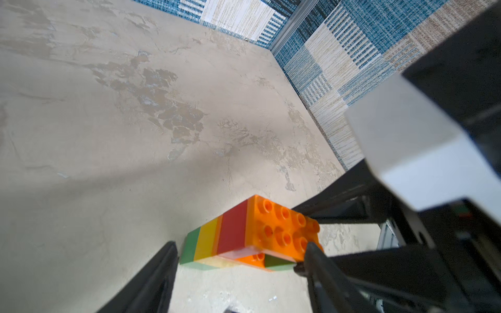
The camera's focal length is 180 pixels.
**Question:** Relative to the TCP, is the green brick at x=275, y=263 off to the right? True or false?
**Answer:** true

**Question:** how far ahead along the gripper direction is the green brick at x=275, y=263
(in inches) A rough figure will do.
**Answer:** 1

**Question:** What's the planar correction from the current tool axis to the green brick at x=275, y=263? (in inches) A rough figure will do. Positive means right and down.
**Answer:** 1, 2

